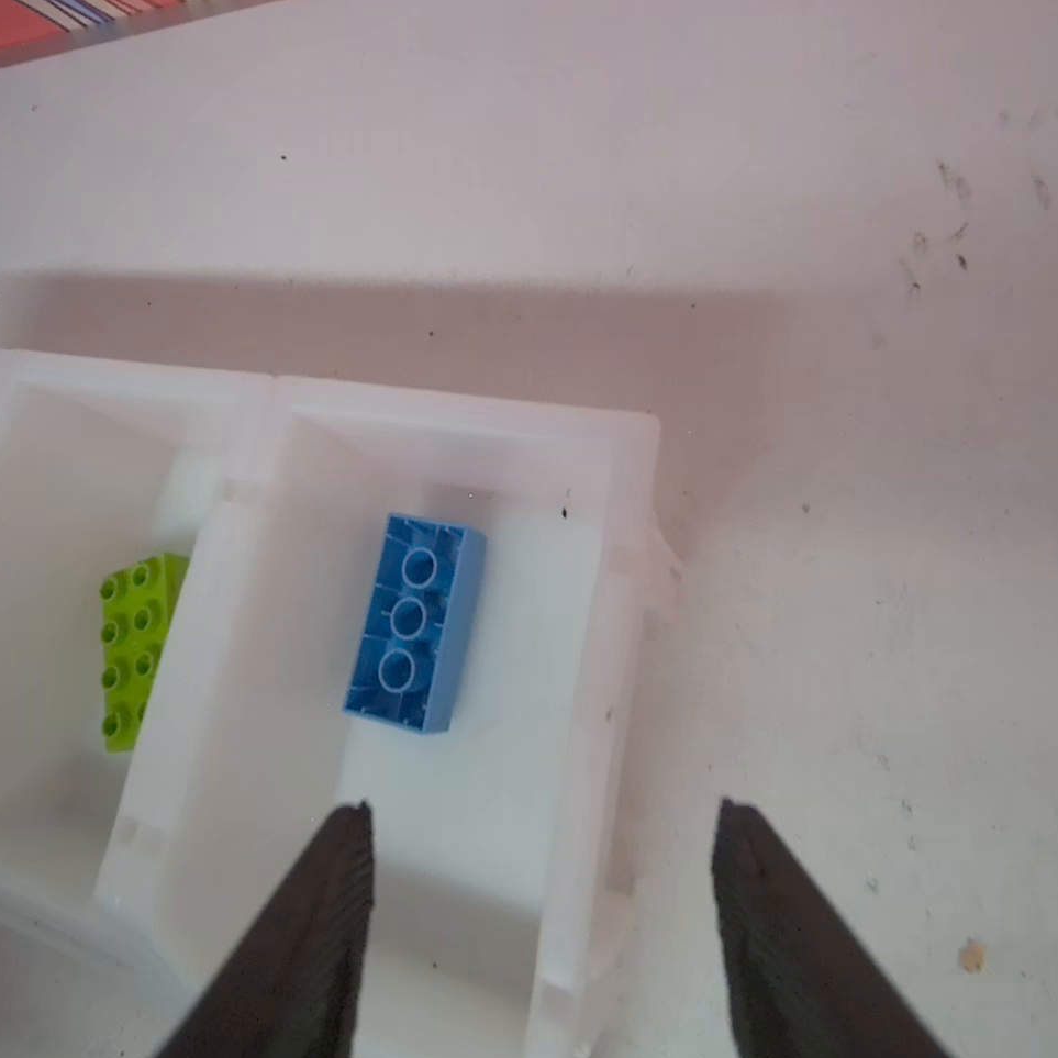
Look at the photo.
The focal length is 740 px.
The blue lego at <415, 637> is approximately 0.036 meters in width.
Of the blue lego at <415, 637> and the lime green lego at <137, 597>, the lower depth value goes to the blue lego.
